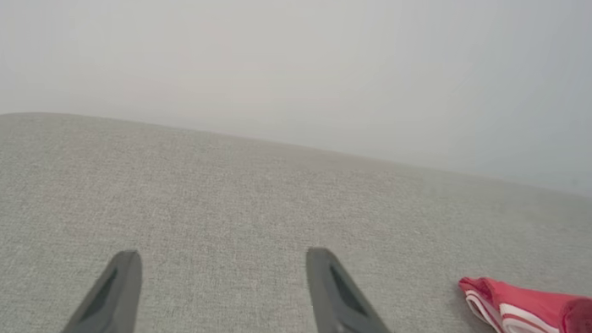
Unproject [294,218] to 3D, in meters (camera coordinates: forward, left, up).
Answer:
(0.336, 0.002, -0.042)

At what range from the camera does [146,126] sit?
434mm

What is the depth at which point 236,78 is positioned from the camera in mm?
594

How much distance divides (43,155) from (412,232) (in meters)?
0.33

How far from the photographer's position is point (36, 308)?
214 mm

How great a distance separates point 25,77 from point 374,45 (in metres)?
0.49

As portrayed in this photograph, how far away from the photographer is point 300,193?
368 mm

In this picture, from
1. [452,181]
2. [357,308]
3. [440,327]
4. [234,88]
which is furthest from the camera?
[234,88]

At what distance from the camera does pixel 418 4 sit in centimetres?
58.9

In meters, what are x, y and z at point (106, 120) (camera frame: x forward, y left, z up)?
(0.434, 0.209, 0.052)

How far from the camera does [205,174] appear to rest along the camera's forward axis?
1.210ft

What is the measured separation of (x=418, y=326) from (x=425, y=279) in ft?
0.15

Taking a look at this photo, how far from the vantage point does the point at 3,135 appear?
0.37m

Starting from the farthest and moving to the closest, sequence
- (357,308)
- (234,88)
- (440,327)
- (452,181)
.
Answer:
(234,88)
(452,181)
(440,327)
(357,308)

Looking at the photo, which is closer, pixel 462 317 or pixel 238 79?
pixel 462 317

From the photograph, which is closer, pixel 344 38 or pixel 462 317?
pixel 462 317

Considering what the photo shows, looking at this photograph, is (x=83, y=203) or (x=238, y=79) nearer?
(x=83, y=203)

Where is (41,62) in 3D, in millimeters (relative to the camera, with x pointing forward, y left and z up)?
(541, 355, 149)

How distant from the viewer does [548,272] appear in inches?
13.24

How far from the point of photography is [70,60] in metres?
0.55

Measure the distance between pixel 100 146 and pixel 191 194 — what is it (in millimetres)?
119

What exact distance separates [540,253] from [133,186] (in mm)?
334

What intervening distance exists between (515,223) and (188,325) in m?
0.30
